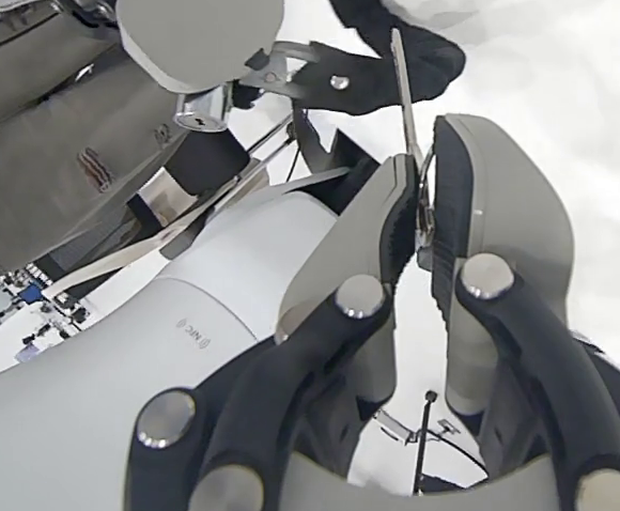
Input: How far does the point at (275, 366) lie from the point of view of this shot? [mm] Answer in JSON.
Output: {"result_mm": 78}
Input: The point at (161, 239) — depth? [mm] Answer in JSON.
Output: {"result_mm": 1459}
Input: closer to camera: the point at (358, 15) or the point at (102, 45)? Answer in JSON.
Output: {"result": "point at (358, 15)"}
